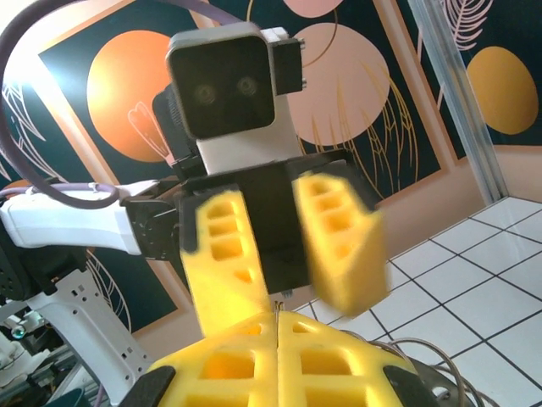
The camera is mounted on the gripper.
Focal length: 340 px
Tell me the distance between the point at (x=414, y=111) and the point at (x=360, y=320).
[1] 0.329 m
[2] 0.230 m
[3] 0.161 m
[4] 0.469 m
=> 4
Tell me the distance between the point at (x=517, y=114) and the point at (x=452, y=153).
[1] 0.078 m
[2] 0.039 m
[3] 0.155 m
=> 3
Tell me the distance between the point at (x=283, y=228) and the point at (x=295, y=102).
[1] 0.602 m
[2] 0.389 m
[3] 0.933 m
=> 1
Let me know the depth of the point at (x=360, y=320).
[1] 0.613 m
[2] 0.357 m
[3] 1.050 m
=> 1
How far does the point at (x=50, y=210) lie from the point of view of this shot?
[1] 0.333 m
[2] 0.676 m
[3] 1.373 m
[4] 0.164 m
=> 1
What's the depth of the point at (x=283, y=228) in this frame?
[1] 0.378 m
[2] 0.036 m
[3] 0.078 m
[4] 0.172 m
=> 4
